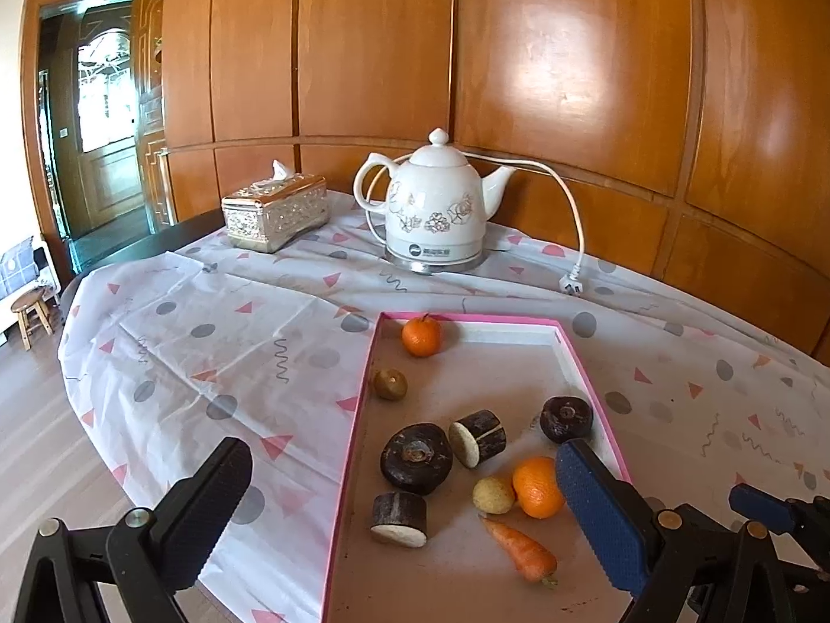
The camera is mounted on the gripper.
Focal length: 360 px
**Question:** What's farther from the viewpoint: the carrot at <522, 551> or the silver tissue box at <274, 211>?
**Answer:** The silver tissue box.

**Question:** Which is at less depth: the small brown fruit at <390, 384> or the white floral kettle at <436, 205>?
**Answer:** The small brown fruit.

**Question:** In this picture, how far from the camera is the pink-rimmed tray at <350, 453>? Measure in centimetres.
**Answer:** Around 22.6 centimetres.

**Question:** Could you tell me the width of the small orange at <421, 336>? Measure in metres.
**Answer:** Around 0.039 metres.

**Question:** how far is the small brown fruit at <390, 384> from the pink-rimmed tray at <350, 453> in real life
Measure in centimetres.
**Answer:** Around 7.7 centimetres.

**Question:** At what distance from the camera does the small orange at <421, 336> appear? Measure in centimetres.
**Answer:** Around 33.6 centimetres.

